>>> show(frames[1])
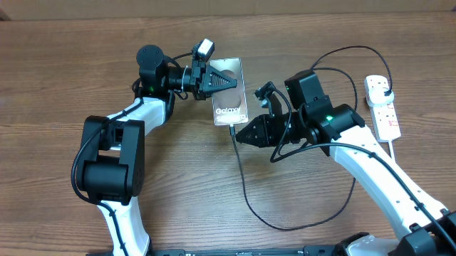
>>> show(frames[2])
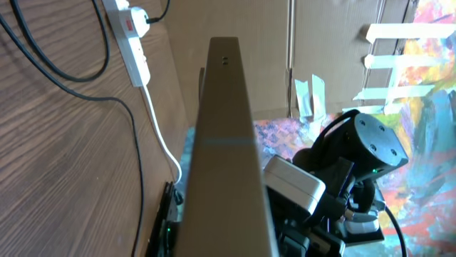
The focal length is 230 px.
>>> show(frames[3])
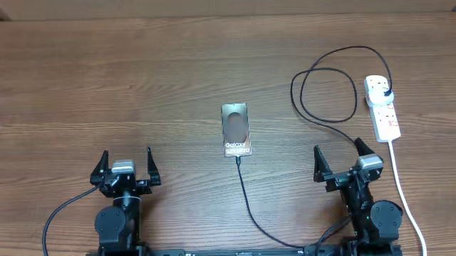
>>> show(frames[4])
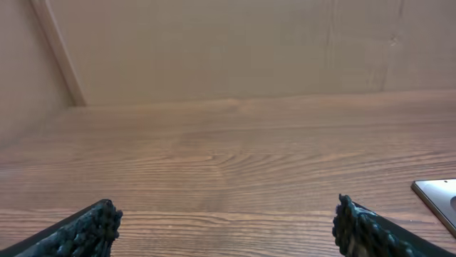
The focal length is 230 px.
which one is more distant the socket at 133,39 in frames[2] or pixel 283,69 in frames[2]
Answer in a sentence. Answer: That's pixel 283,69 in frames[2].
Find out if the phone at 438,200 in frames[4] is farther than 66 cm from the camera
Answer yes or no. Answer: No
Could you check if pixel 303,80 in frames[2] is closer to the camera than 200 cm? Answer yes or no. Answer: Yes
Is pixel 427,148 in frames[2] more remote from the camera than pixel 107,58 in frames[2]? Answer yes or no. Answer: Yes
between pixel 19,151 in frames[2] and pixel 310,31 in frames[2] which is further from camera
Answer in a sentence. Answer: Pixel 310,31 in frames[2] is deeper.
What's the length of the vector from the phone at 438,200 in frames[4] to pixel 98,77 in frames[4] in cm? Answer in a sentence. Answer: They're about 74.7 cm apart.
